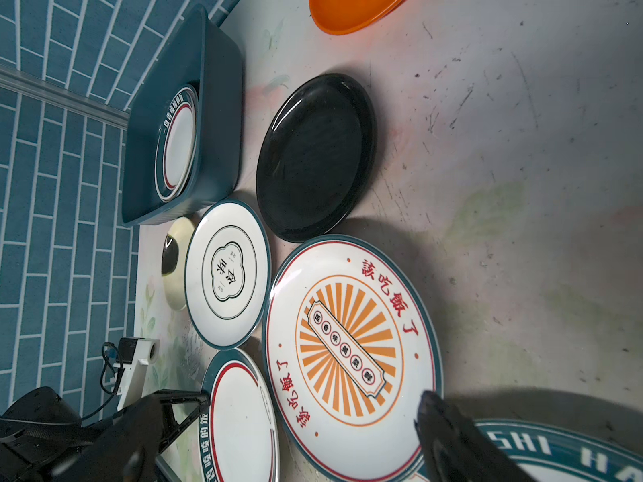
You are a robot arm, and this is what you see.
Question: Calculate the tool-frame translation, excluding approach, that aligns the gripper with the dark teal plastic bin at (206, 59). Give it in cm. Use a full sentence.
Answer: In the tool frame, pointing the fingers straight at the dark teal plastic bin at (206, 59) calls for a shift of 9.0 cm to the left and 13.6 cm up.

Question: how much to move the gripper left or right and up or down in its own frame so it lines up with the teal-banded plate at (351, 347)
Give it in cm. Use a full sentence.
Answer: The alignment correction needed for the teal-banded plate at (351, 347) in the end effector's frame is 5.8 cm to the right and 8.0 cm down.

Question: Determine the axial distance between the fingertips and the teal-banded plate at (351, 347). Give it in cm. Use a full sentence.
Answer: For the fingertips to be even with the teal-banded plate at (351, 347), the arm must advance 10.6 cm.

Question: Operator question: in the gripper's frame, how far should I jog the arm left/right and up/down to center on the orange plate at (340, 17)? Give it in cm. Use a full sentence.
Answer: To line the gripper up with the orange plate at (340, 17) in its own frame, it should move 5.7 cm to the right and 15.8 cm up.

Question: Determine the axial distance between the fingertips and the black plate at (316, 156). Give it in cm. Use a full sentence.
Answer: For the fingertips to be even with the black plate at (316, 156), the arm must advance 22.2 cm.

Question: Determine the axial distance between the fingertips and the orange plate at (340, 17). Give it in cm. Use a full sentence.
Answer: For the fingertips to be even with the orange plate at (340, 17), the arm must advance 26.1 cm.

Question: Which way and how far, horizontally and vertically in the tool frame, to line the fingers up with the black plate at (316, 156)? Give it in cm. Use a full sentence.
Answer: The alignment correction needed for the black plate at (316, 156) in the gripper frame is 3.6 cm to the right and 4.5 cm up.

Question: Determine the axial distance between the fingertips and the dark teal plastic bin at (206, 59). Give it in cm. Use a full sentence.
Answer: For the fingertips to be even with the dark teal plastic bin, the arm must advance 33.4 cm.

